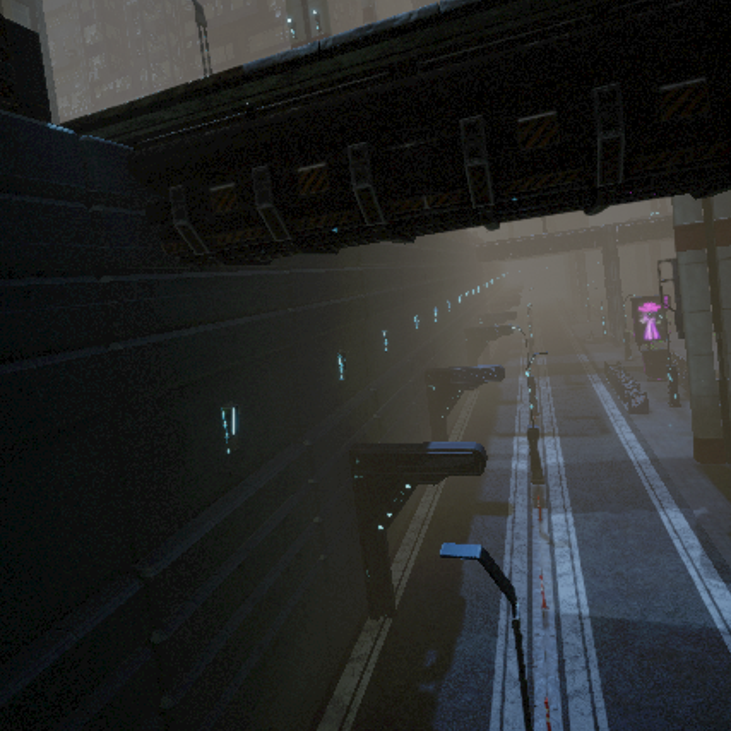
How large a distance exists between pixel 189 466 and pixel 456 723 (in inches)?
334

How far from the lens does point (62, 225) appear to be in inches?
241

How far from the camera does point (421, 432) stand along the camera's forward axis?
83.9 feet

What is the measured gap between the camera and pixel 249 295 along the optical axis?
34.8 ft

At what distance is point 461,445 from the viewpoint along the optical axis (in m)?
15.0

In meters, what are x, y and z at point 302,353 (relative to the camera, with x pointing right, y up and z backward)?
(-1.64, 0.34, -13.52)

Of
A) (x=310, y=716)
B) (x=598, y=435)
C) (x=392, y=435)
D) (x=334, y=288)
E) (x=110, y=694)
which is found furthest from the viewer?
(x=598, y=435)

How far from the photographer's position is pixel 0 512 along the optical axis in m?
5.49

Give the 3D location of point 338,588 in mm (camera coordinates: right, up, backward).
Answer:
(-826, -5725, -14830)

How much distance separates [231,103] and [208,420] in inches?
204

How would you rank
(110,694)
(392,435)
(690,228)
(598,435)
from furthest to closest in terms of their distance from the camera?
(598,435) > (690,228) > (392,435) > (110,694)

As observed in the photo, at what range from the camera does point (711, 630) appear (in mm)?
15214

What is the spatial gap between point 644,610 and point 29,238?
17.1 m

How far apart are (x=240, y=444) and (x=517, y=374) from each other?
42300mm

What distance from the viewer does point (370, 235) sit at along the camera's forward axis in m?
7.90

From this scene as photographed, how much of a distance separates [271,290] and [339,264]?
515cm

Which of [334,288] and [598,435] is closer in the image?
[334,288]

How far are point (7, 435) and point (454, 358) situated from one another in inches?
1321

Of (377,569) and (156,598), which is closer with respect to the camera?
(156,598)

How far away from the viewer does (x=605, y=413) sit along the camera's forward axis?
35076mm

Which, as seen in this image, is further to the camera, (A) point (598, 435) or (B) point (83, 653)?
(A) point (598, 435)

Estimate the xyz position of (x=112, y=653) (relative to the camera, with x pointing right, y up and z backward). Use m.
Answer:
(-3.15, -3.52, -6.71)

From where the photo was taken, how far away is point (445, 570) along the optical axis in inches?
737
